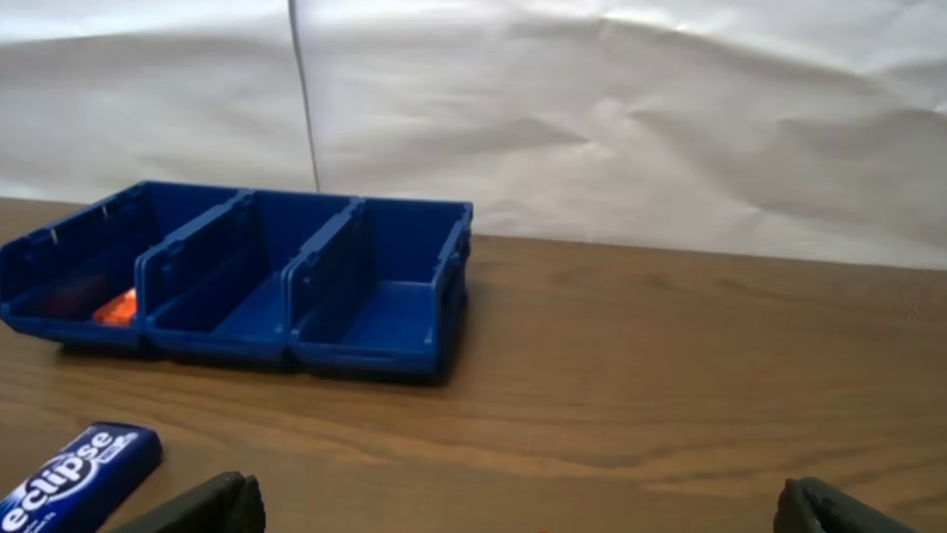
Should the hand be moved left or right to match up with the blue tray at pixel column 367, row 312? Confirmed: left.
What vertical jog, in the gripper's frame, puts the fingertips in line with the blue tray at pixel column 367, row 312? Shift 5.8 inches down.
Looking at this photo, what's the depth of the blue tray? Roughly 18.1 inches from the viewpoint.
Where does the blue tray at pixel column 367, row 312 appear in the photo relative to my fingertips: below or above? In the photo, the blue tray at pixel column 367, row 312 is above the fingertips.
